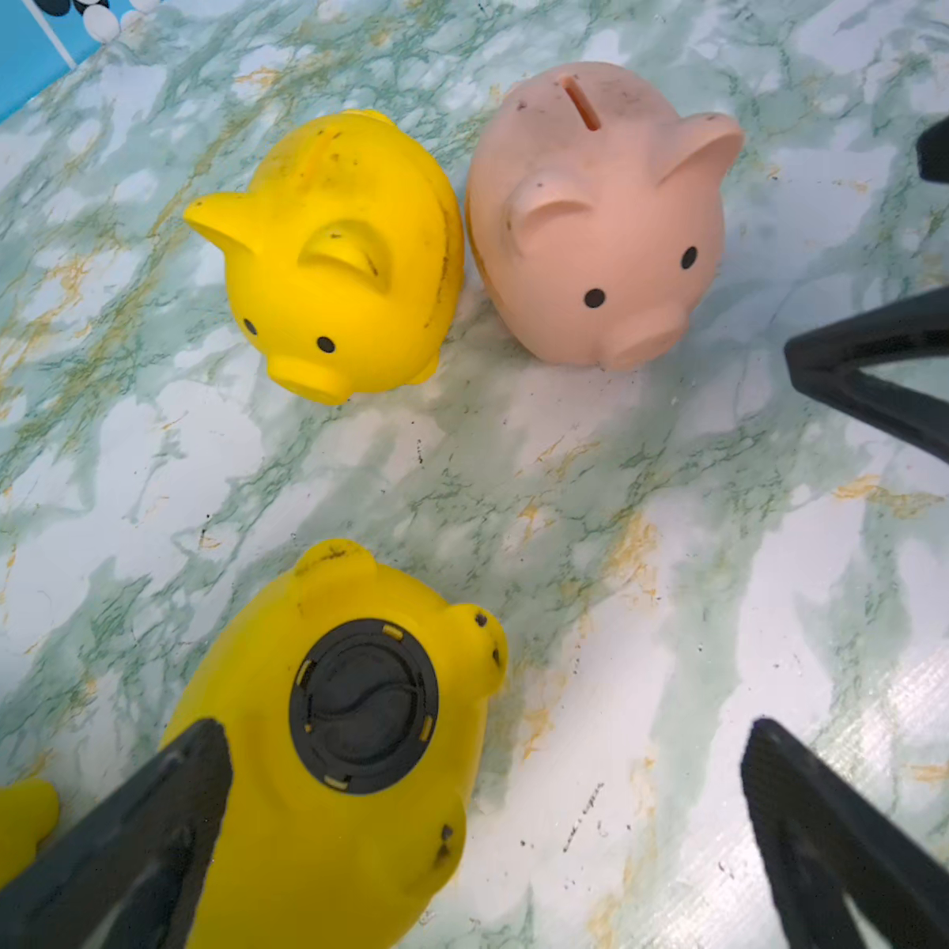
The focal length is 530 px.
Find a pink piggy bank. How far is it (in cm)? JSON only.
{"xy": [593, 202], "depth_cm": 17.9}
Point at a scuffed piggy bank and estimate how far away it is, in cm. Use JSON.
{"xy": [340, 239], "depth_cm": 18.1}
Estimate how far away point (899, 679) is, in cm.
20.9
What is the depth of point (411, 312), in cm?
21.9
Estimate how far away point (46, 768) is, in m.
0.253
